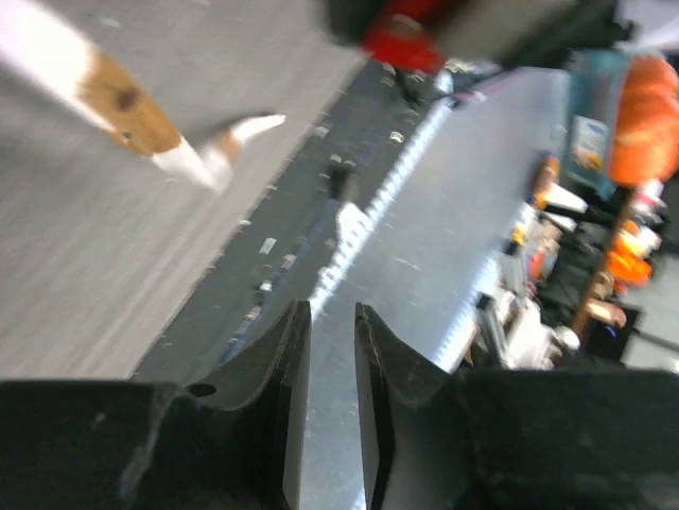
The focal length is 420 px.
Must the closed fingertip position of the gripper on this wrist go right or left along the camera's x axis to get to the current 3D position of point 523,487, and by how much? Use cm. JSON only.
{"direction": "right", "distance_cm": 1.9}

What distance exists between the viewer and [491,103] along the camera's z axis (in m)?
0.520

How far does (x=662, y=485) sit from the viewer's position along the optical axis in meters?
0.029

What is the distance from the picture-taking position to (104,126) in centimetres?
19.5

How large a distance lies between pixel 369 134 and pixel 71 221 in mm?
234

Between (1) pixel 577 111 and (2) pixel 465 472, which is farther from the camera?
(1) pixel 577 111

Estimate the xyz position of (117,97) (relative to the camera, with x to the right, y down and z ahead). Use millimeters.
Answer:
(-105, -76, 195)

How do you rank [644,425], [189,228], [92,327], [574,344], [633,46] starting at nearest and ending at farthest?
[644,425]
[92,327]
[189,228]
[633,46]
[574,344]

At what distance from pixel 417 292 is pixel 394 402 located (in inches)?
18.13

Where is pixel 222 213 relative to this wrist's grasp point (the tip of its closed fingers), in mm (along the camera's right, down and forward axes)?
(-72, -46, 114)

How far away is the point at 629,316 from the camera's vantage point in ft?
8.713

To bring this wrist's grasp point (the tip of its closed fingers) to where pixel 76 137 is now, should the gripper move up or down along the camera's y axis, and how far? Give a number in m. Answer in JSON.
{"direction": "up", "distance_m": 0.073}

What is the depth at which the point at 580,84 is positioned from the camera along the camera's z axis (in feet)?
2.362

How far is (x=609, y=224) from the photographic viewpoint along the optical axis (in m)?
2.547

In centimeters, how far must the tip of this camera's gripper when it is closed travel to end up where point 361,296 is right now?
28.0

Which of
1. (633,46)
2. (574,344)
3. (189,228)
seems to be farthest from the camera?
(574,344)

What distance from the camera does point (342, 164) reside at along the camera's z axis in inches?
13.27

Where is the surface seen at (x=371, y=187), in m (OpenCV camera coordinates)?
(0.028, -0.063, 0.379)

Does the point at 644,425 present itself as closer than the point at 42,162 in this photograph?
Yes

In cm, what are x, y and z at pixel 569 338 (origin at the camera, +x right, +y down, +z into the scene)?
(49.9, 17.6, 90.1)

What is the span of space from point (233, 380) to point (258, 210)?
21.7cm

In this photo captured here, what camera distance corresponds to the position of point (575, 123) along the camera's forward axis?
0.762 meters

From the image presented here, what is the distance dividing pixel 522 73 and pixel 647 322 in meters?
2.983

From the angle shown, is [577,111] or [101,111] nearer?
[101,111]

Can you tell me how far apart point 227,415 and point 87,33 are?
0.643 feet

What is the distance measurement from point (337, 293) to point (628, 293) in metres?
3.208

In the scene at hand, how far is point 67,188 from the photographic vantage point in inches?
7.57
